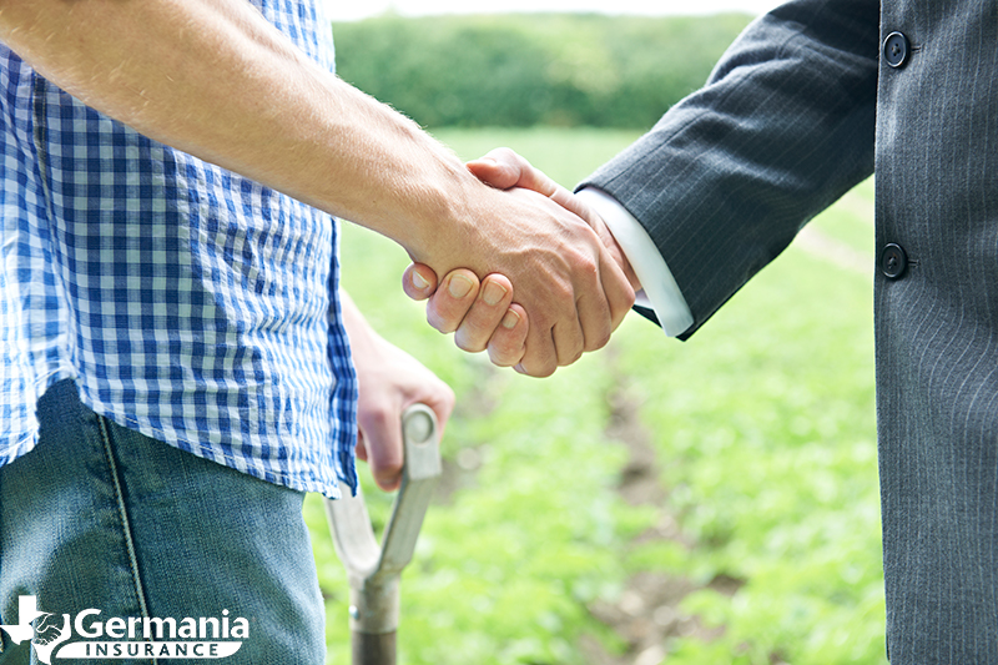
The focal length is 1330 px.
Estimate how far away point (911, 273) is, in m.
0.61
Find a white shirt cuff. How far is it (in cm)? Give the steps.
Pixel: (643, 262)
Endpoints: (595, 187), (685, 331)
Apparent span = sqrt((685 - 595)^2 + (331 - 187)^2) = 170 px
Actual span: about 10.0 cm
Distance from the camera = focal length * actual span / apparent span = 1330 * 10.0 / 170 = 78.2 cm
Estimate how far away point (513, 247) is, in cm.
72.6
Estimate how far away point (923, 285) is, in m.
0.61
